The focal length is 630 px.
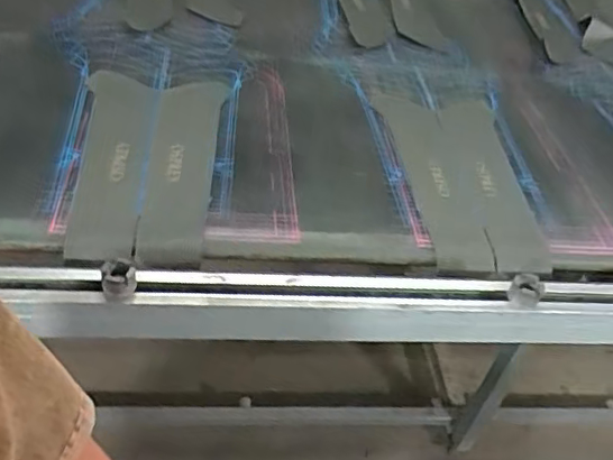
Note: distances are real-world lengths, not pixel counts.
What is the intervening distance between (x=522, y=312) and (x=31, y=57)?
0.953m

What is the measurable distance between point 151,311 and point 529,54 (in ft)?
3.023

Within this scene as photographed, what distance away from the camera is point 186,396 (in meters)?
1.369

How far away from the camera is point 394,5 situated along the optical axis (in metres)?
1.644

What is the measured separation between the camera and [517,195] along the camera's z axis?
3.138 ft

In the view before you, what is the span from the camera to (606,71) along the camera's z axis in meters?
1.235

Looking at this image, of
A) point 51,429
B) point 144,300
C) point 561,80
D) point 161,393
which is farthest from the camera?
point 161,393

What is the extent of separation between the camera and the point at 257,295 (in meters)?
0.721

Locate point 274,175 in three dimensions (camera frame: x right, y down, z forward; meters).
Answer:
(-0.048, -0.082, 0.950)

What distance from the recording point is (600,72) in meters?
1.238

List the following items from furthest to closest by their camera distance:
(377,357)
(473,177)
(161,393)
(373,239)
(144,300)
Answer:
(377,357) > (161,393) > (473,177) > (373,239) > (144,300)

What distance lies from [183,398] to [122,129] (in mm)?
639

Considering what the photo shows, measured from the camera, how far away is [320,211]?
893mm

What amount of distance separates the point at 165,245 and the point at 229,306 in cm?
15.5

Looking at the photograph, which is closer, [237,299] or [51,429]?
[51,429]

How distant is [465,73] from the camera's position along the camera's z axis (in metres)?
1.199

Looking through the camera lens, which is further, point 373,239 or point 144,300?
point 373,239

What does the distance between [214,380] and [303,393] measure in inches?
8.00

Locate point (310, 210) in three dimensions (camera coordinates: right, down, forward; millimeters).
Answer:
(6, -28, 895)

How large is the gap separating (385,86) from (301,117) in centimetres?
19.0

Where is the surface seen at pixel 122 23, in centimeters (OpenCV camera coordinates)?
(-35.9, -40.6, 124.3)

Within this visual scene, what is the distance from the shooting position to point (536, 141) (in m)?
1.038

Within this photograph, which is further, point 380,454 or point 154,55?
point 380,454
